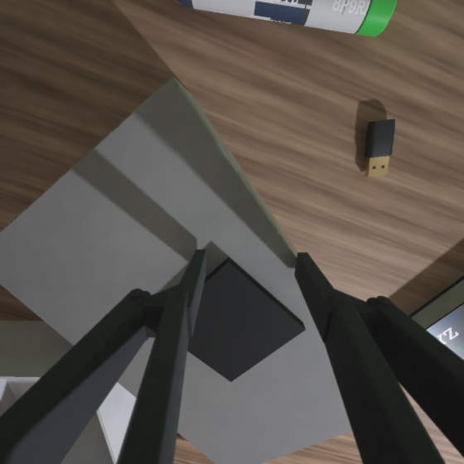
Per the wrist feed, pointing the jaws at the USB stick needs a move up.
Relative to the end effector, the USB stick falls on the right.
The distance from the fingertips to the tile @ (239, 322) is 1.5 in.
